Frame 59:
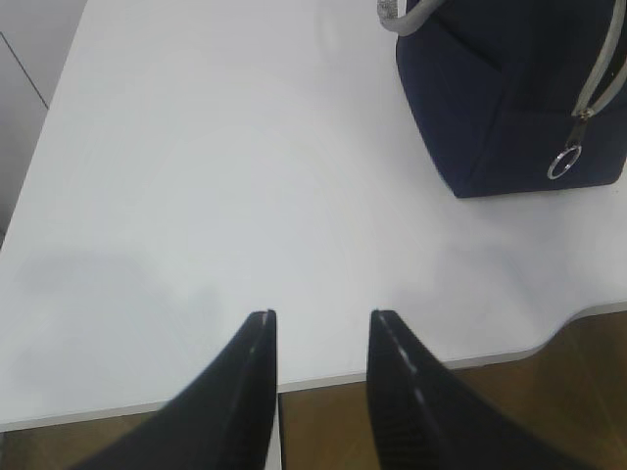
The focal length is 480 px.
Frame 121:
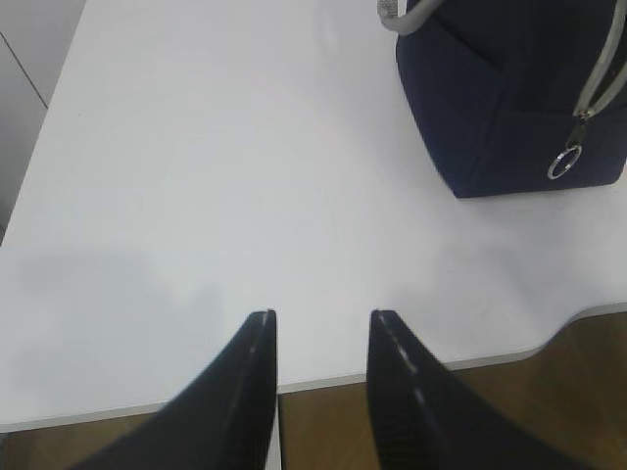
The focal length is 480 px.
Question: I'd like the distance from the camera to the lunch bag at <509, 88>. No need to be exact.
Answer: 0.32 meters.

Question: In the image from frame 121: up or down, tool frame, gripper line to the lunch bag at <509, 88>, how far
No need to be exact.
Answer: Up 0.04 meters.

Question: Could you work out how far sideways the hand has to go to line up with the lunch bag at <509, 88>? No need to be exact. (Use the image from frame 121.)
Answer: Right 0.13 meters.

